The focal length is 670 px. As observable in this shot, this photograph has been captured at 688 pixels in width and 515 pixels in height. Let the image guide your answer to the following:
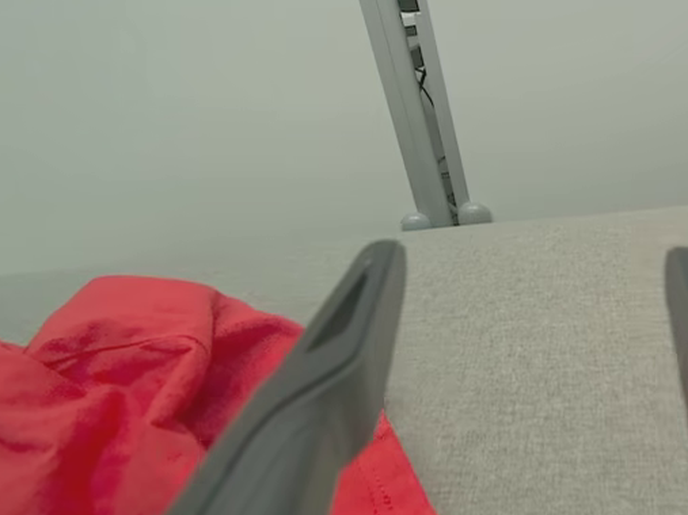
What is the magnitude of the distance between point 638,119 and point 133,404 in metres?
0.565

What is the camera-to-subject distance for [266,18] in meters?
0.740

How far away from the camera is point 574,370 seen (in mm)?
285

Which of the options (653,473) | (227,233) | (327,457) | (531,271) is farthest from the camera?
(227,233)

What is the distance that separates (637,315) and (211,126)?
0.634m

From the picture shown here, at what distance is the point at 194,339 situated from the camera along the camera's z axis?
0.911ft

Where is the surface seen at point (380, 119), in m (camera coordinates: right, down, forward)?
(0.040, -0.154, 0.753)

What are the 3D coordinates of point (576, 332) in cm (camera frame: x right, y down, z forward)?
(11.1, 3.8, 30.9)

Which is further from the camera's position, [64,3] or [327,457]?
[64,3]

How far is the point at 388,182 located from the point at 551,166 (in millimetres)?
192

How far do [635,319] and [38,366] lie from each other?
0.819 feet

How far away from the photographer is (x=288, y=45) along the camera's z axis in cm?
74.7

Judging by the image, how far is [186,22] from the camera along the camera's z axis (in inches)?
30.60

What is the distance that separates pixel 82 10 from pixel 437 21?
398 millimetres

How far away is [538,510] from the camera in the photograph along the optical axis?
232 mm

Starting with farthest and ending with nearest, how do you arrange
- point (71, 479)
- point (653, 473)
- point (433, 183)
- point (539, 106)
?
point (433, 183) → point (539, 106) → point (71, 479) → point (653, 473)

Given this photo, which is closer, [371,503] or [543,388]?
[371,503]

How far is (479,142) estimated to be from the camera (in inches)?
28.95

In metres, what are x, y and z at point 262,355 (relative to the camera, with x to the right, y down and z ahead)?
(-0.031, 0.040, 0.295)

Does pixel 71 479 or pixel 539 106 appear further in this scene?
pixel 539 106

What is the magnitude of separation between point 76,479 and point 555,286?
228mm

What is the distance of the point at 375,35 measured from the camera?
70.6cm

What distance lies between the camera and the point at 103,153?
916 millimetres
